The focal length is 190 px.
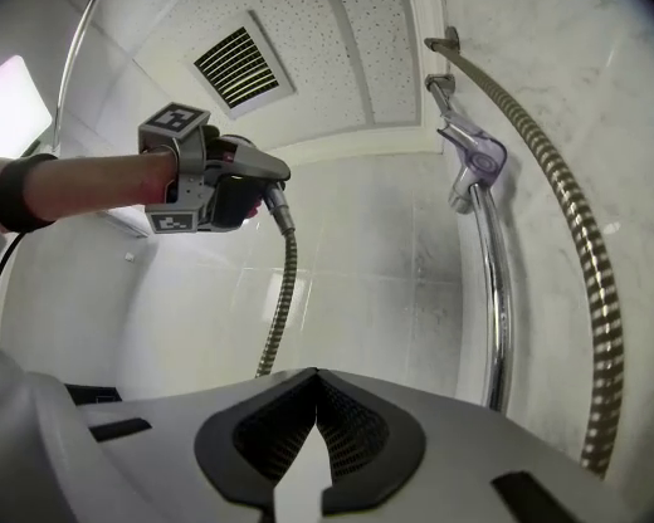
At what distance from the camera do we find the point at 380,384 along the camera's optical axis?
8.2 centimetres

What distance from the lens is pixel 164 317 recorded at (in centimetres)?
60.1

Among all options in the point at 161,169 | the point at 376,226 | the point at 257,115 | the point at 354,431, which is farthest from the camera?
the point at 257,115

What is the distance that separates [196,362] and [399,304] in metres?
0.602

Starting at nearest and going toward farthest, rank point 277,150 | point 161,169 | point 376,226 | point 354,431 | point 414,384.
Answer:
1. point 354,431
2. point 161,169
3. point 414,384
4. point 376,226
5. point 277,150

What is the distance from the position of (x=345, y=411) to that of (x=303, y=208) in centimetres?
54.0

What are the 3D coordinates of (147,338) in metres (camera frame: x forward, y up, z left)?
(0.598, -0.329, 0.786)

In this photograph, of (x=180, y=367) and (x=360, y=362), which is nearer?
(x=360, y=362)

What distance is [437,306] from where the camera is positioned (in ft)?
1.123

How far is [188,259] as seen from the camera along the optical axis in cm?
67.0

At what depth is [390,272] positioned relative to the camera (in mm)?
401

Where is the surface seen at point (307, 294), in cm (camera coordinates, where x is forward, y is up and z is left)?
(44.1, -7.9, 4.6)

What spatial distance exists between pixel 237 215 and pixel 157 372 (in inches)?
30.37

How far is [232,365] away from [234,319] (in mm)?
124

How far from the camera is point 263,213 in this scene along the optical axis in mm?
607

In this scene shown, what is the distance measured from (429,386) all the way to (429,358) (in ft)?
0.173

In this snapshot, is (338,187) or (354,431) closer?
(354,431)

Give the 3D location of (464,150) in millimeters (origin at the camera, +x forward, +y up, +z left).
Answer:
(164, 121, -147)

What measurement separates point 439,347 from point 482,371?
0.375 feet

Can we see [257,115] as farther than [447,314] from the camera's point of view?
Yes

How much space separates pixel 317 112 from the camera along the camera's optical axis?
1.646 ft

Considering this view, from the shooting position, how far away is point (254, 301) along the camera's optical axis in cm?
48.4

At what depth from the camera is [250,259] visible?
21.48 inches
